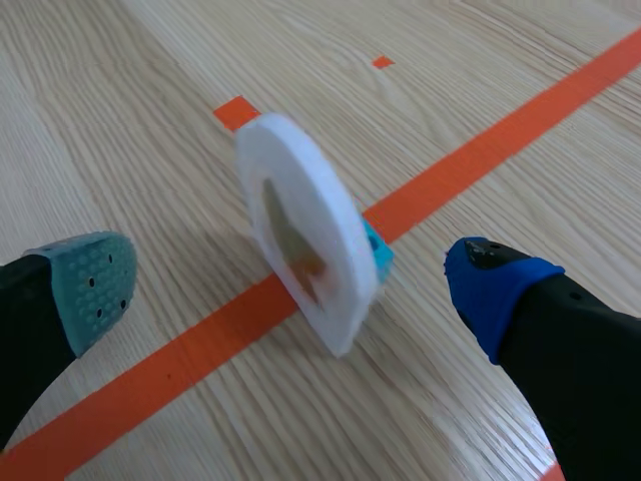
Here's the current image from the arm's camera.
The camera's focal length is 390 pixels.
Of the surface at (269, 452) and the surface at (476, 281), the surface at (476, 281) is higher.
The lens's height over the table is 0.15 metres.
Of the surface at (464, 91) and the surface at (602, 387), the surface at (464, 91) is lower.
